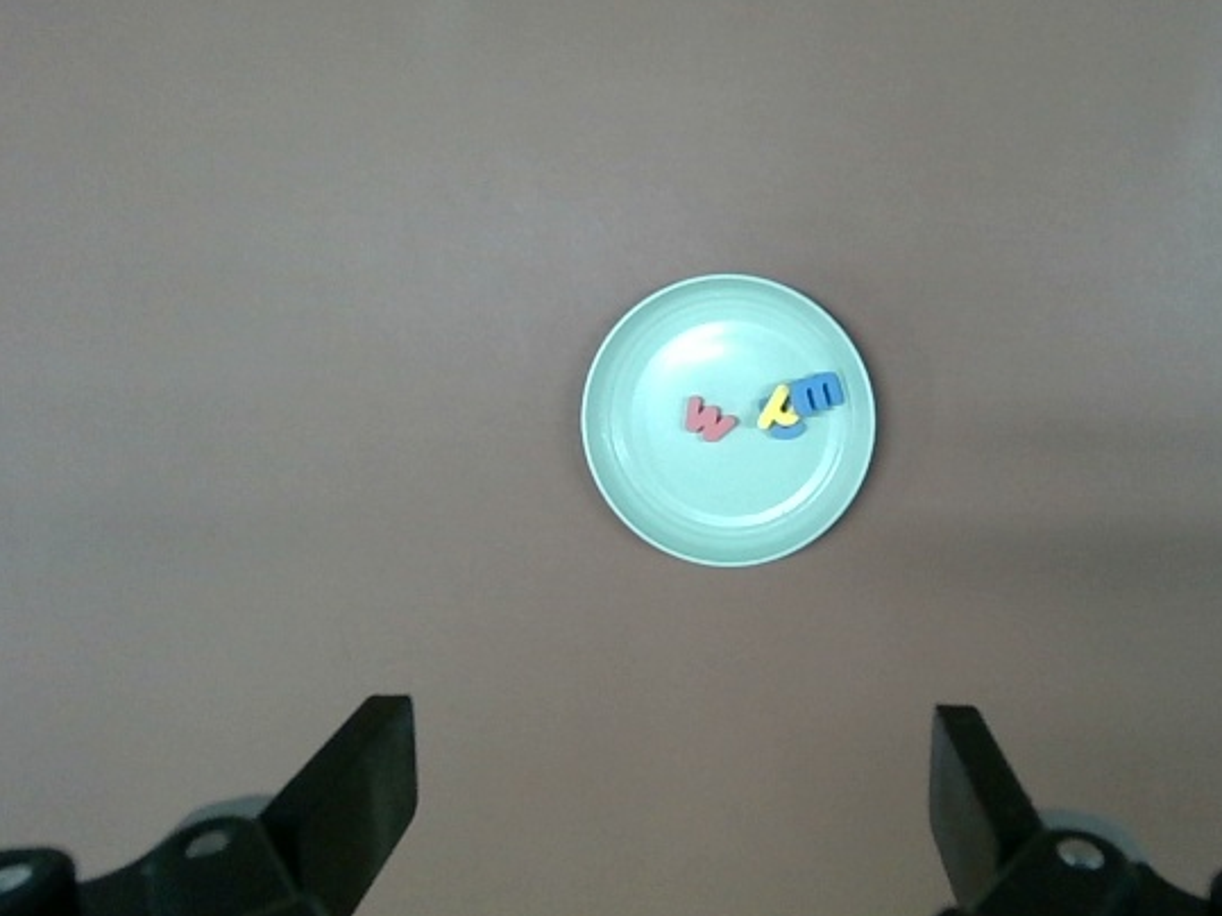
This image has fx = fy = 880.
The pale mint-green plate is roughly 200 mm across.
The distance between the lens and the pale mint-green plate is 620 mm.
